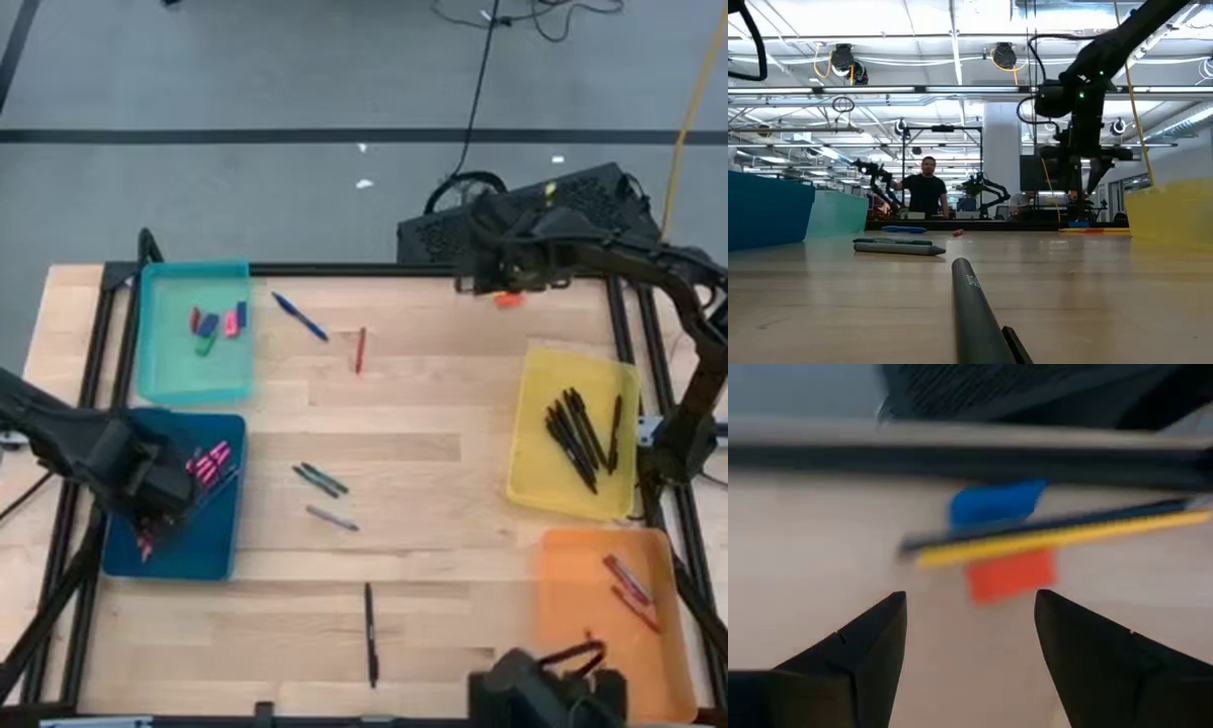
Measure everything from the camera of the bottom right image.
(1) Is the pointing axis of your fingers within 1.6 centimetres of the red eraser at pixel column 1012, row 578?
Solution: no
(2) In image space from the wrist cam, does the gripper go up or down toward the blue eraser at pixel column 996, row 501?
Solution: up
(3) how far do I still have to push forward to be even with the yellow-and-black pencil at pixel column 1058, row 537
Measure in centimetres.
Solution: ~7.3 centimetres
